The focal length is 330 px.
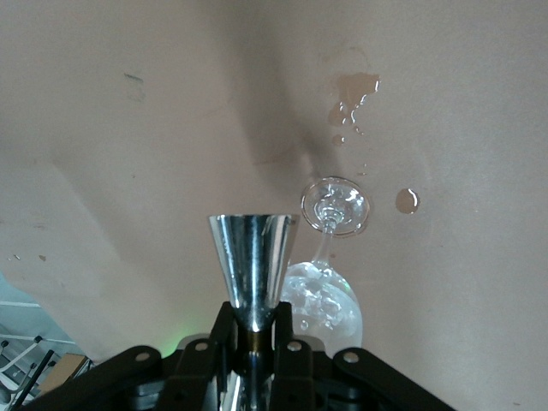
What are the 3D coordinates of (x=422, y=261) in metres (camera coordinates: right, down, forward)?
(0.153, 0.055, 0.347)

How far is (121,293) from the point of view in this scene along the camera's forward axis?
0.56 m

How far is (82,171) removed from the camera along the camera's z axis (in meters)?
0.41

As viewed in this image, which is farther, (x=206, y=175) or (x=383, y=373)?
(x=206, y=175)

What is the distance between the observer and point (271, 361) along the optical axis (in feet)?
0.45

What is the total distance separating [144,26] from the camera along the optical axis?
28.2 cm

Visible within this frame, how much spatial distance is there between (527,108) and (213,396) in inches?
10.94

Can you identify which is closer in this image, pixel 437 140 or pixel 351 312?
pixel 351 312

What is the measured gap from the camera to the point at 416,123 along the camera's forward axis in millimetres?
268

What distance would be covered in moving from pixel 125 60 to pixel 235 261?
0.27m

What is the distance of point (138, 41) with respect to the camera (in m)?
0.29

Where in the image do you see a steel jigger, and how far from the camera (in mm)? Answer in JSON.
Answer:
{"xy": [253, 253], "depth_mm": 129}

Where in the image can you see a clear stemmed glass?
[330, 300]

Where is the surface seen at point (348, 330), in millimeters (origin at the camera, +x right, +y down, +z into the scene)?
(51, 85, 233)

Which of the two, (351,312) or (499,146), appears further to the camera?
(499,146)

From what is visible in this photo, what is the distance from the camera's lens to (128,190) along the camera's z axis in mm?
407

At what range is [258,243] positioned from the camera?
0.13m

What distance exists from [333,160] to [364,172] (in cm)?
3.0
